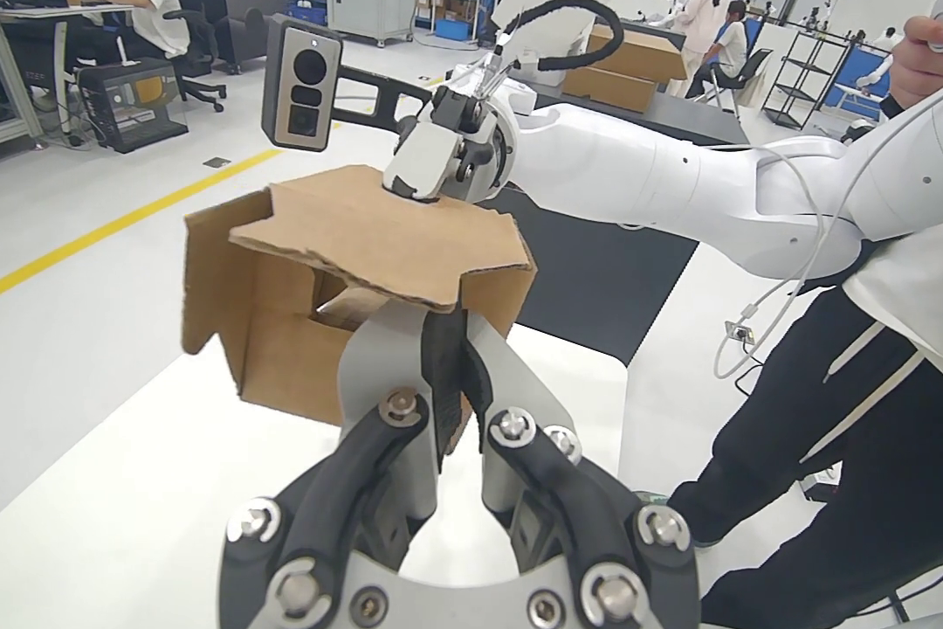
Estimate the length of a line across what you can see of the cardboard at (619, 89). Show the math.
Real size ~ 20.8 cm
Endpoints: (565, 76), (651, 98)
Size in pixels = sqrt((651 - 565)**2 + (98 - 76)**2) = 89 px
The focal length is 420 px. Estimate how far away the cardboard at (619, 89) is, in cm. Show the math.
Depth = focal length * real size / size in pixels = 420 * 20.8 / 89 = 98.2 cm
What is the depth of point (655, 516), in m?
0.072
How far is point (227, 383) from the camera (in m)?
0.545
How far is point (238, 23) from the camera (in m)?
3.444
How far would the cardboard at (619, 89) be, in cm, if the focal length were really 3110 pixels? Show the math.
Depth = focal length * real size / size in pixels = 3110 * 20.8 / 89 = 726.8 cm
